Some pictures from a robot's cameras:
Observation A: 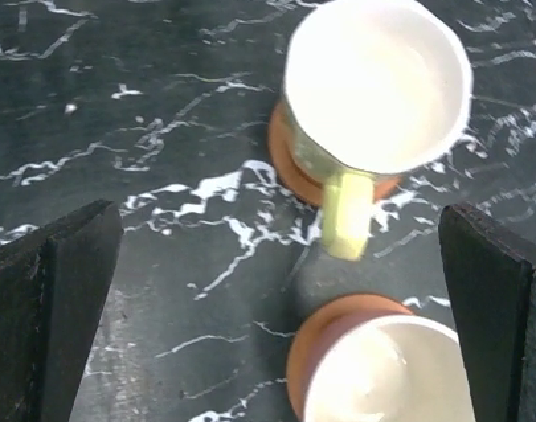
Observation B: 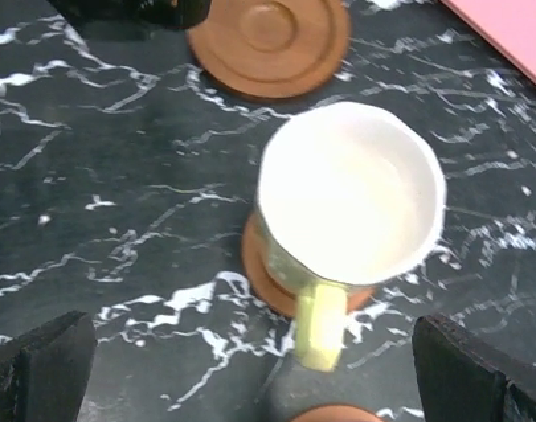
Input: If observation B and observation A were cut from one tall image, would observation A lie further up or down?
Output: down
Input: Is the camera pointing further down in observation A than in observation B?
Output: yes
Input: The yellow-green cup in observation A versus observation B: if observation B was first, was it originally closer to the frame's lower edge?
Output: yes
